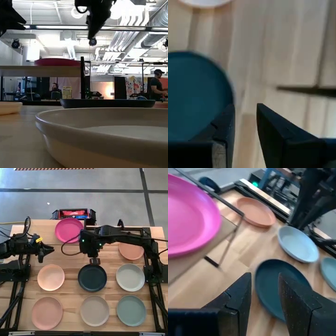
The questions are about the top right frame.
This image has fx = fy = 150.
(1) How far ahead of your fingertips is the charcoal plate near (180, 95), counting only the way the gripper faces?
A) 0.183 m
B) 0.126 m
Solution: A) 0.183 m
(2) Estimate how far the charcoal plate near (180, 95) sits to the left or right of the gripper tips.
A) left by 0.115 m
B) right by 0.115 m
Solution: A) left by 0.115 m
